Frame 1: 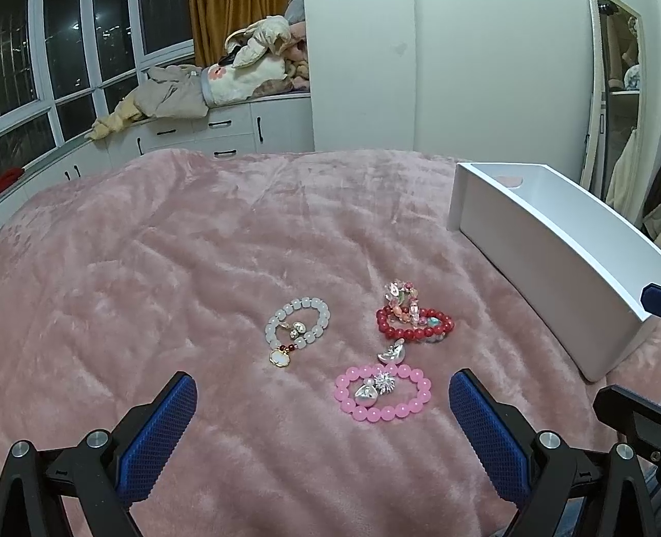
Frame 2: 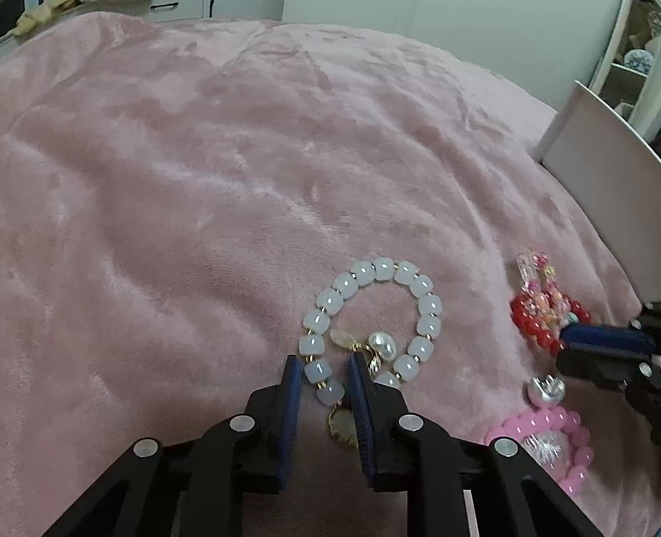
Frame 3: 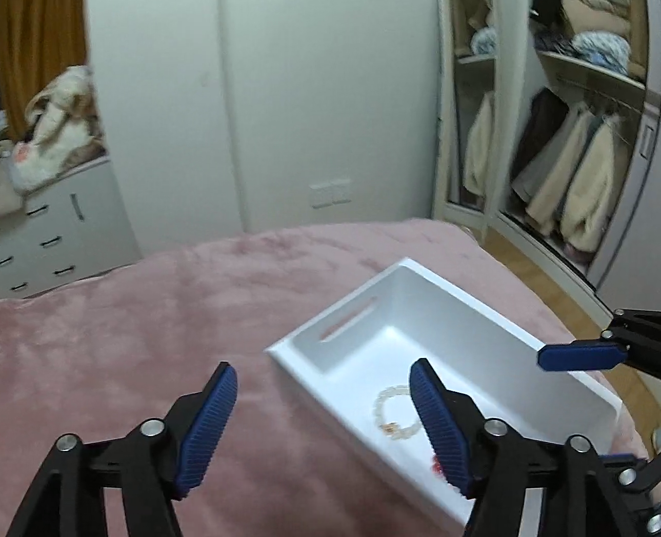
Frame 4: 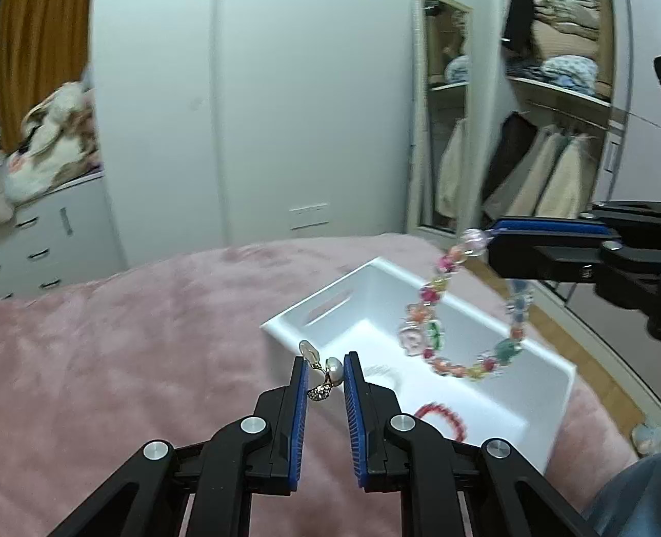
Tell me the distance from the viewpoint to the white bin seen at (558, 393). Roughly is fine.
251 millimeters
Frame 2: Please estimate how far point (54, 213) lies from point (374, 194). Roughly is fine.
169 millimeters
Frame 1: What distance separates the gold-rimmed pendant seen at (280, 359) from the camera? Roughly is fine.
272 millimeters
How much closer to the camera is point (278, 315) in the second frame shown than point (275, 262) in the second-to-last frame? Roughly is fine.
346 millimeters
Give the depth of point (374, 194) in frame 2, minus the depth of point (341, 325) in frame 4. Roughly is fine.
-242 millimeters
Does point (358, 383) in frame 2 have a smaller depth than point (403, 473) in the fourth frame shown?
No
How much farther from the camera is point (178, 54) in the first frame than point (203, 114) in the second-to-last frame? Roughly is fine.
866 millimeters
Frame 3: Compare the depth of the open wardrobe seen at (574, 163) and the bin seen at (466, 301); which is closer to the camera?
The bin
